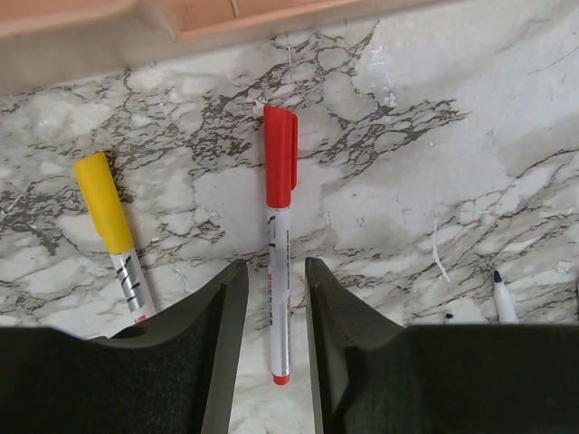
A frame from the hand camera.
Q: To guard the red cap located at [280, 121] against a sideways collision with the yellow cap located at [91, 171], on which side of the red cap located at [280, 121] should a bumper go, left or right?
A: left
Q: The gripper is over the red cap located at [280, 121] and must go to the yellow cap located at [91, 171]. Which way across the image should it move, right or left?
A: left
